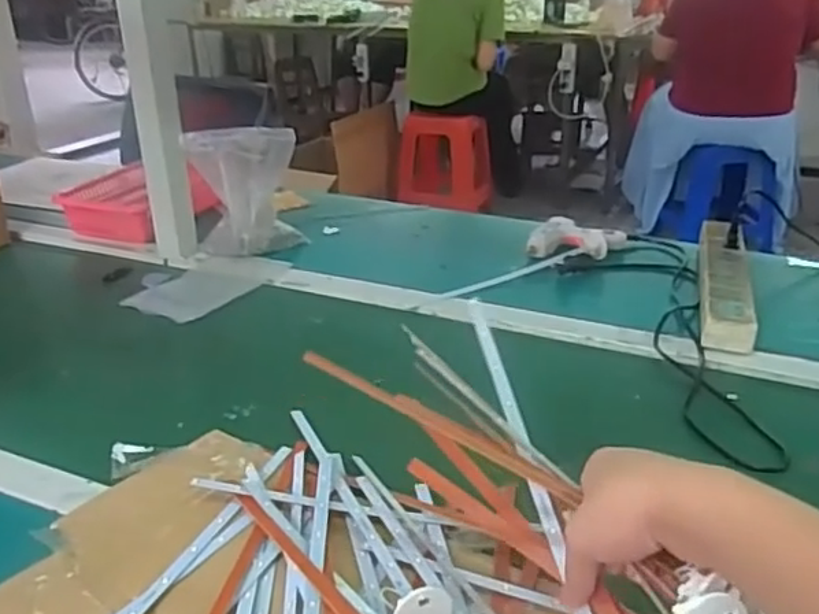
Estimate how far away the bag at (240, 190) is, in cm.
105.6
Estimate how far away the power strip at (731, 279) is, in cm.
92.1
